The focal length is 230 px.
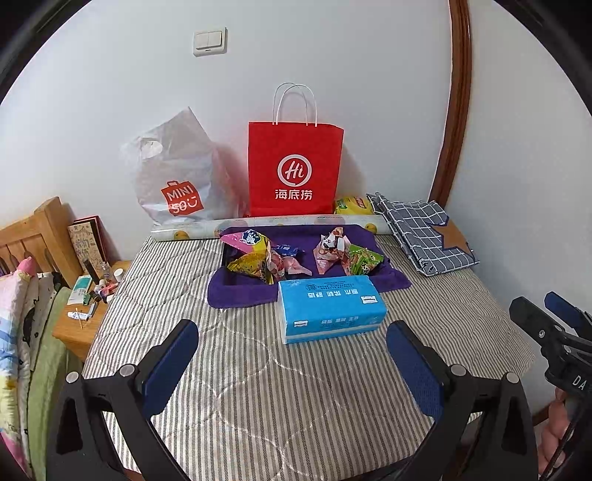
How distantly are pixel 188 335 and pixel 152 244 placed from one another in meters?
0.532

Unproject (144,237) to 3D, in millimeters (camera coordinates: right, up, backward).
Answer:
(-530, 69, -693)

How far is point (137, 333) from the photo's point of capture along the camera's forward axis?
30.6cm

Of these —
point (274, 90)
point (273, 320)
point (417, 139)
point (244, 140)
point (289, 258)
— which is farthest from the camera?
point (417, 139)

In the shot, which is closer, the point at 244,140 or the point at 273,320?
the point at 273,320

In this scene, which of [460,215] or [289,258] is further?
[460,215]

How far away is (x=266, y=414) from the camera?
0.766 feet

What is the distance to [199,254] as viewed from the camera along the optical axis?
0.496 m

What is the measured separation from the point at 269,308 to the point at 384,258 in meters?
0.258

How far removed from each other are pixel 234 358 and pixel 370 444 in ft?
0.739

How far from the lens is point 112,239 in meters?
0.666

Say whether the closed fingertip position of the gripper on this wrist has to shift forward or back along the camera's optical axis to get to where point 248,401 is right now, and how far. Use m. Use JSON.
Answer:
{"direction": "forward", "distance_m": 0.116}

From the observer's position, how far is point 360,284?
1.169 feet

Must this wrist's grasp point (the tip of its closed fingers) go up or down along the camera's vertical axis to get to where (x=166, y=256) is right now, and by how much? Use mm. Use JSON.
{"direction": "up", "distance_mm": 34}

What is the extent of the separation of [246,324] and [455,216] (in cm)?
80.1

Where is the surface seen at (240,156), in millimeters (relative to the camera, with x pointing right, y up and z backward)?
(-147, 286, -593)

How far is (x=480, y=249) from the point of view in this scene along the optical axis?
22.11 inches

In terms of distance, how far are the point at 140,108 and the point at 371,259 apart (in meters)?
0.731

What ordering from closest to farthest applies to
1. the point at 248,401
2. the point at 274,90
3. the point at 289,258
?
the point at 248,401, the point at 289,258, the point at 274,90

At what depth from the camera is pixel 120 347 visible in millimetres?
276

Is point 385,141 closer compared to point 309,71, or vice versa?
point 309,71

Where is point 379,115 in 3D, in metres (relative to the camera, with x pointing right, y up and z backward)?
(0.269, 0.432, -0.562)

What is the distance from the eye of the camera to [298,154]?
514 millimetres

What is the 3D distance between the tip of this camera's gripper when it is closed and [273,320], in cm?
24.1

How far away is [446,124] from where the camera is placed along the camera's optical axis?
576 mm

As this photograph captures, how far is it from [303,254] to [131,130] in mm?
625

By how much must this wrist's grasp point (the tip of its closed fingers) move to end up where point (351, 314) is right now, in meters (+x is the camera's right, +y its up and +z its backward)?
(0.085, -0.048, -0.179)
